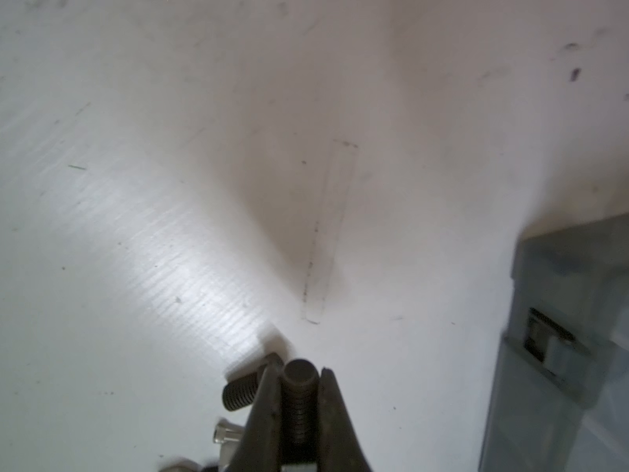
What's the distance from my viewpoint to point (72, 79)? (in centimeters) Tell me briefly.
The distance from the camera to point (72, 79) is 8.5cm.

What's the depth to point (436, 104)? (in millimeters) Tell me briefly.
Point (436, 104) appears at a camera distance of 120mm.

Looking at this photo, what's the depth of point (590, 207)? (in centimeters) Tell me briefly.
In this image, the depth of point (590, 207) is roughly 16.2cm.

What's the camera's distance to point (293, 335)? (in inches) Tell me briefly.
Looking through the camera, point (293, 335) is about 5.7in away.

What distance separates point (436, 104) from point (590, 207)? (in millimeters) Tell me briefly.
The distance of point (436, 104) from point (590, 207) is about 121mm.

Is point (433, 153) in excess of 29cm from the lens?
No.

